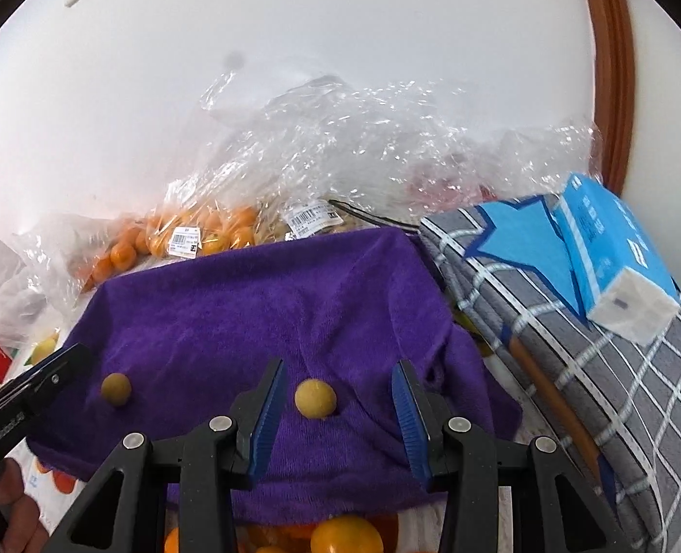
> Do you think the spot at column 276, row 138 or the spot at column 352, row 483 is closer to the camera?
the spot at column 352, row 483
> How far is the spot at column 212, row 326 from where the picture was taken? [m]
approx. 0.236m
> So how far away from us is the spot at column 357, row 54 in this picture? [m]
approx. 0.299m
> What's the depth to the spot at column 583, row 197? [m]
approx. 0.197m
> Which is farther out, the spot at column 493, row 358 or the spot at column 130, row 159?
the spot at column 130, row 159
